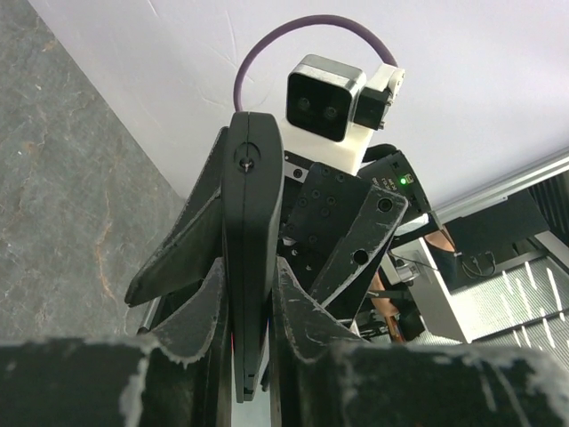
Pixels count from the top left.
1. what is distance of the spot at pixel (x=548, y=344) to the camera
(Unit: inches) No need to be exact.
Around 154 inches
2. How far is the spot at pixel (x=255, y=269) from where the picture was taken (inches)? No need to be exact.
Around 4 inches
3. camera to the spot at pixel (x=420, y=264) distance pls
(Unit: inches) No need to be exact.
Around 43 inches
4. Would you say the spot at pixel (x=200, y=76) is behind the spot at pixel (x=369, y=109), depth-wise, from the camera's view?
Yes
